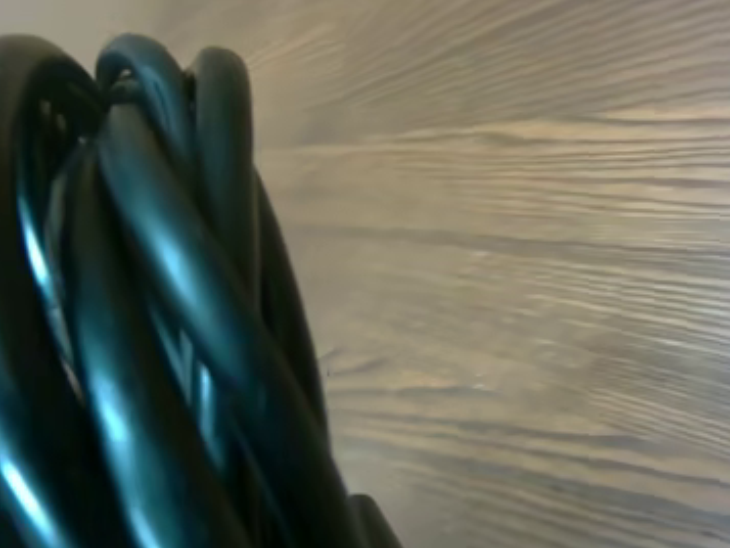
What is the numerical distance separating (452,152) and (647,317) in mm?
178

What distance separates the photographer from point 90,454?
60 millimetres

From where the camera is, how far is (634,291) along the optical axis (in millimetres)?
331

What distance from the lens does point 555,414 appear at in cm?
34.7

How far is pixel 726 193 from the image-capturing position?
0.311 metres

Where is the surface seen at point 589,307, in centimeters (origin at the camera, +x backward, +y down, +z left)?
(-34.7, 1.7, -11.4)

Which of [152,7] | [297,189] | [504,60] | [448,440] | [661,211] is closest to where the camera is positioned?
[661,211]

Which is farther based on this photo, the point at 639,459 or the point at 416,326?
the point at 416,326

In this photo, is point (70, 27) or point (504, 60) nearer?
point (504, 60)

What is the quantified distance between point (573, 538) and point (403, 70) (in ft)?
1.140

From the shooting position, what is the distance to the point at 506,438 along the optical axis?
36.5 cm

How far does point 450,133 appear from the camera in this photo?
45.5 cm

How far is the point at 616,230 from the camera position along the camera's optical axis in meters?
0.347

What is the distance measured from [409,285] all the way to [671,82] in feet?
0.632

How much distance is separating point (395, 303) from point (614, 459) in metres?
0.180

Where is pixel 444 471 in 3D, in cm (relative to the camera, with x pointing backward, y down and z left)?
(-39.0, 11.5, -4.6)

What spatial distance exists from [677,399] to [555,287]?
87 millimetres

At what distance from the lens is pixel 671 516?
0.962 ft

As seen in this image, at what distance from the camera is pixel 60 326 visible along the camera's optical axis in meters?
0.062

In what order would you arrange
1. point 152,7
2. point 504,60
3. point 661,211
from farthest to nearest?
1. point 152,7
2. point 504,60
3. point 661,211

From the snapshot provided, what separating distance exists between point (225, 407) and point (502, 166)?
0.374 meters

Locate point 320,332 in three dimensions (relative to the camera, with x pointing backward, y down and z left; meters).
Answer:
(-0.510, 0.045, 0.035)
